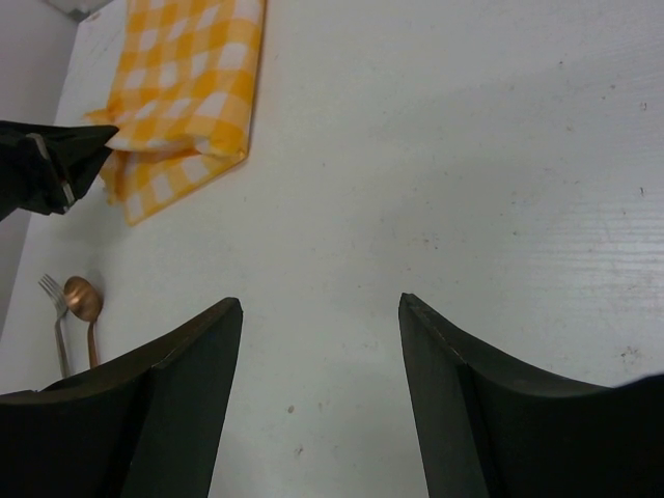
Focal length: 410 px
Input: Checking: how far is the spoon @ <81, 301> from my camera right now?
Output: ~43.0 centimetres.
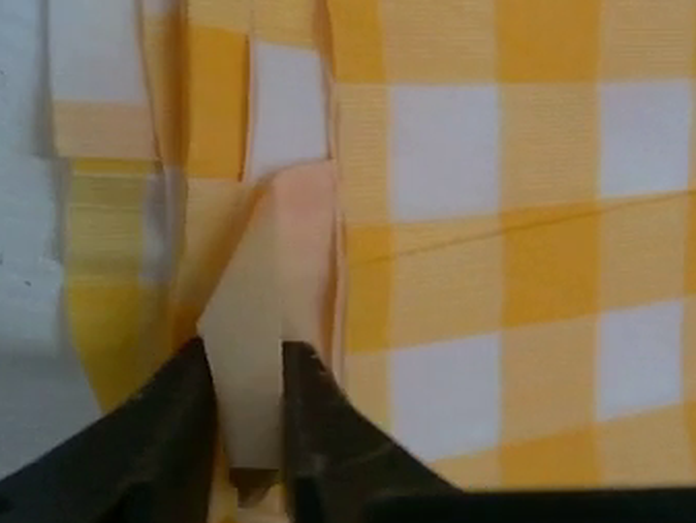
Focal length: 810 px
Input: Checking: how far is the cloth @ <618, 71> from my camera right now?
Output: ~17.4 centimetres.
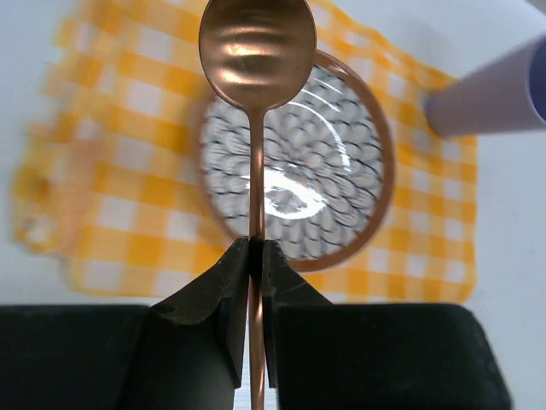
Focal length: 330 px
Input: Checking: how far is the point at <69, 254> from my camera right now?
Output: ~24.7 centimetres.
